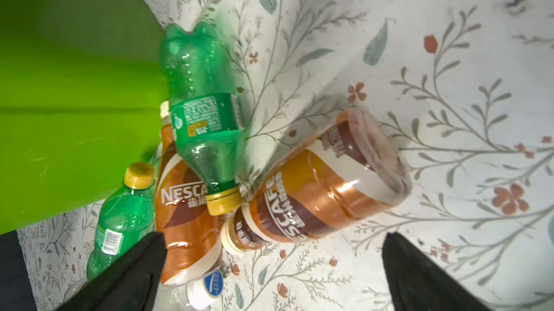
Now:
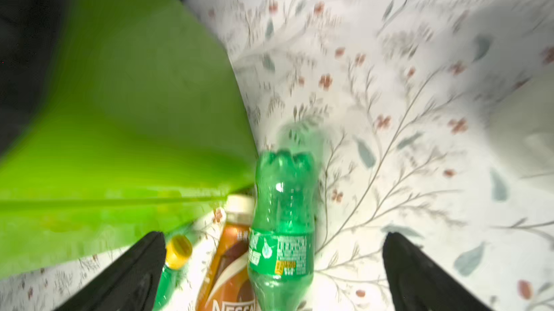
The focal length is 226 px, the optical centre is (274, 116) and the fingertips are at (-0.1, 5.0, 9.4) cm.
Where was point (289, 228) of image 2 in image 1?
[192, 93]
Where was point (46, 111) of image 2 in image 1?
out of view
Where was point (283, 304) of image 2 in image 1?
[211, 168]
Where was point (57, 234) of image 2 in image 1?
out of view
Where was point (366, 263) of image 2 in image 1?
[291, 104]
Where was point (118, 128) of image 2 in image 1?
out of view
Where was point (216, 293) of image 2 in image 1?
[163, 183]
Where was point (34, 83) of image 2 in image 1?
out of view
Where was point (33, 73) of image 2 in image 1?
out of view
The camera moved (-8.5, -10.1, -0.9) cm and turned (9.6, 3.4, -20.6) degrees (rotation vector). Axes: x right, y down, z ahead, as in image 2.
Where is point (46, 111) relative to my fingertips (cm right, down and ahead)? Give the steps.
In image 1: out of view, so can't triangulate
Estimated depth ≈ 9.1 cm
Right of the camera = (x - centre x) · depth / focal length = (46 - 274) · 9.1 / 226 = -9.2 cm
Down from the camera = (y - centre y) · depth / focal length = (111 - 116) · 9.1 / 226 = -0.2 cm
From the fingertips = (right, down, depth) - fingertips = (-9.2, -0.2, 9.1) - (-0.1, 5.0, 9.4) = (-9.1, -5.2, -0.3) cm
Between the fingers? no
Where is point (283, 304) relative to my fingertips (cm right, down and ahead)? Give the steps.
In image 1: (211, 168)
Lens distortion: small
With the camera's turn undone = (211, 168) rotated by (-9.6, -3.4, 20.6) degrees = (171, 180)
Shift in y = 180 - 304 = -124 px
Pixels from centre = 180 - 116 = 64 px
Depth = (focal length · move down - pixels from centre · move ahead) / shift = (226 · (-10.1) - 64 · (-0.9)) / (-124) = (-2282.6 - (-57.6)) / (-124) = -2225 / (-124) = 17.9 cm
Right of the camera ≈ 0.7 cm
Down from the camera ≈ 14.0 cm
From the fingertips = (right, down, depth) - fingertips = (0.7, 14.0, 17.9) - (-0.1, 5.0, 9.4) = (0.8, 9.0, 8.5) cm
Between the fingers? no
